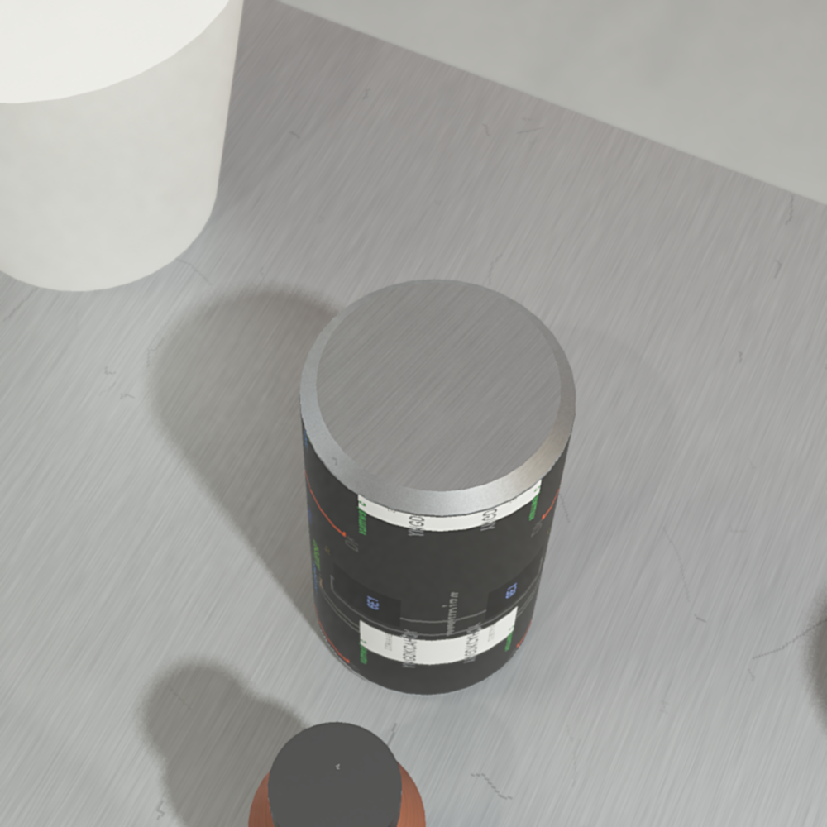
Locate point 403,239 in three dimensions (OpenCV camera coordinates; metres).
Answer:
(-0.004, -0.059, 0.562)

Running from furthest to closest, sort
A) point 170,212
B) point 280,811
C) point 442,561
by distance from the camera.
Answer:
point 170,212 > point 442,561 > point 280,811

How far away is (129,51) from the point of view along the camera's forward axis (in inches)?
17.71

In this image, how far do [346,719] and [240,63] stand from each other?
0.254 metres

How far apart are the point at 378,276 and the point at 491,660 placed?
0.490ft

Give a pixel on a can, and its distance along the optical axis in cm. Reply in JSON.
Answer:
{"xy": [432, 480], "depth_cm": 37.6}

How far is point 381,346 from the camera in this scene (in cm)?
39.4

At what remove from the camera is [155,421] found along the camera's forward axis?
52.3 cm

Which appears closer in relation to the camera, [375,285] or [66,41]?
[66,41]

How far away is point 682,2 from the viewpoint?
1.472 m

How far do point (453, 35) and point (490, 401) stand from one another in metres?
1.108

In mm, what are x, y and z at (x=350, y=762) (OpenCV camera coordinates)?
(-14, 78, 371)

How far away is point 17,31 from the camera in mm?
453

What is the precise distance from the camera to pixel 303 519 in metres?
0.507

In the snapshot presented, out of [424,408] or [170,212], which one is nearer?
[424,408]

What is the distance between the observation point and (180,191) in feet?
1.705

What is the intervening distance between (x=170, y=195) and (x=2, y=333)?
0.076m

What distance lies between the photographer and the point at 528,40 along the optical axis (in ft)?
4.737
